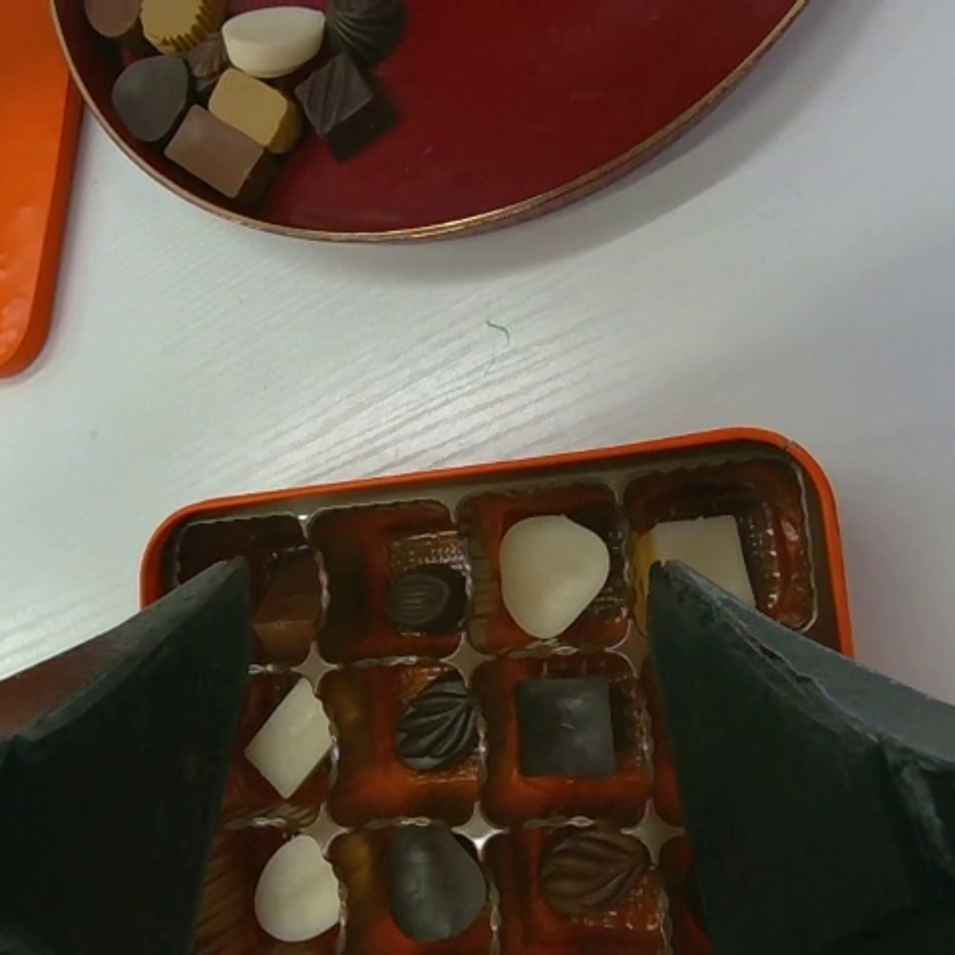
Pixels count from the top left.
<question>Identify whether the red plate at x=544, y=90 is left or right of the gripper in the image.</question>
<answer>right</answer>
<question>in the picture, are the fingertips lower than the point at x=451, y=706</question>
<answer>no</answer>
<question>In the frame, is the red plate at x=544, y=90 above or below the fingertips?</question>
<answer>above</answer>
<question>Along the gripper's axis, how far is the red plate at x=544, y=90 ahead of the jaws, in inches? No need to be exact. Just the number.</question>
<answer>8</answer>
